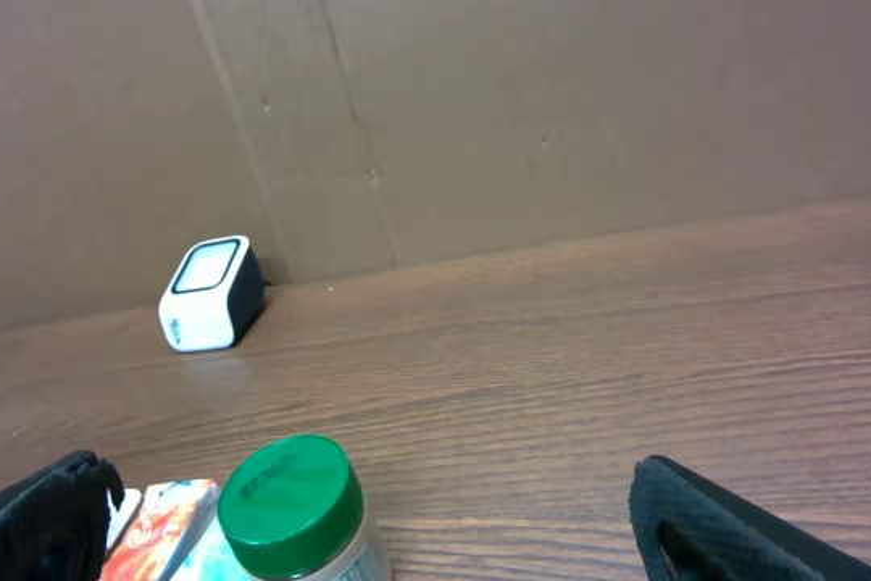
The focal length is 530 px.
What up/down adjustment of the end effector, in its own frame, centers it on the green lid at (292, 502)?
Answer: 11.5 cm down
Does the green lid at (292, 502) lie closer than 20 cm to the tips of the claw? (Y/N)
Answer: Y
